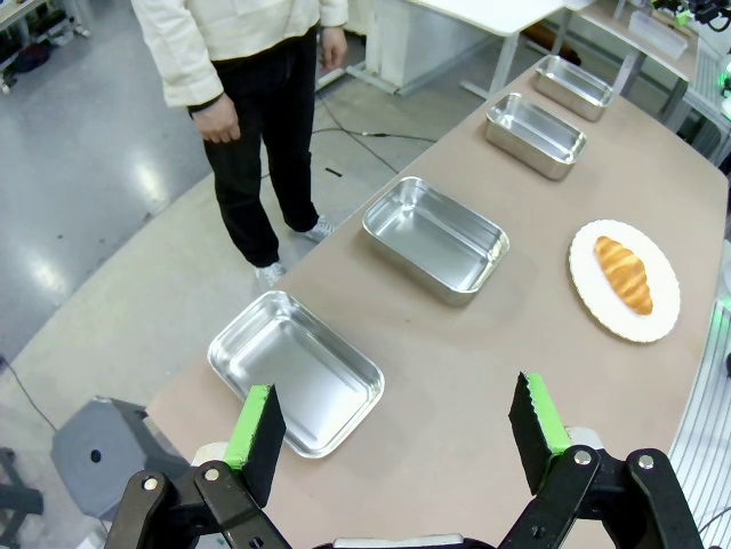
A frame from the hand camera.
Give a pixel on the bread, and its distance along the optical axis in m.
x=624, y=275, 0.54 m
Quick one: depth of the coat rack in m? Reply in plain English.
I don't see any coat rack in this image.
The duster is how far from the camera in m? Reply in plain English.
I can't spot any duster.
